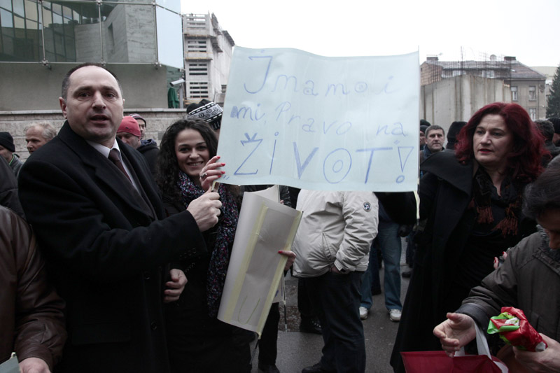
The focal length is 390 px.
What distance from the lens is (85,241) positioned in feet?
4.32

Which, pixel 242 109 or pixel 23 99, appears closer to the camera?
pixel 242 109

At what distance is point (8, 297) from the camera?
1272mm

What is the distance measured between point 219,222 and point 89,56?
919cm

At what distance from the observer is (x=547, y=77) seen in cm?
6862

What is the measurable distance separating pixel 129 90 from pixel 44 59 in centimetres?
193

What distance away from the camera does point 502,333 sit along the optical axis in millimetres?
1259

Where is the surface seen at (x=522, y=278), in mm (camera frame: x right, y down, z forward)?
(929, 351, 1489)

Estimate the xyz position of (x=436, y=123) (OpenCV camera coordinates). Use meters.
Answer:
(5.98, -2.41, 14.86)

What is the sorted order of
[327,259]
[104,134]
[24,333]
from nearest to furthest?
[24,333] → [104,134] → [327,259]

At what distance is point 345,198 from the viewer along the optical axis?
2809 mm

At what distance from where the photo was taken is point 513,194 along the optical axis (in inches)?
85.4

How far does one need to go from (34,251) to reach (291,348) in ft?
9.78

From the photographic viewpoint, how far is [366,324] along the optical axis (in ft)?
14.0

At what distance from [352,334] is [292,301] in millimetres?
2270

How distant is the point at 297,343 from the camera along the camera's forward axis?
3.93 m

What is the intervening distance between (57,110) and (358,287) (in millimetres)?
9082

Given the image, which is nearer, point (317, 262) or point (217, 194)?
point (217, 194)

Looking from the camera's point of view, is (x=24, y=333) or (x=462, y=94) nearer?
(x=24, y=333)

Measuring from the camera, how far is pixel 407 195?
5.72ft

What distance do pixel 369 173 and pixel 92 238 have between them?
1.04m

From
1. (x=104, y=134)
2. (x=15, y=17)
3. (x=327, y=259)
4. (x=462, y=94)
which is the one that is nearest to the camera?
(x=104, y=134)

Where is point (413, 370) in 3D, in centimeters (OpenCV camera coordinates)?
(50, 70, 147)
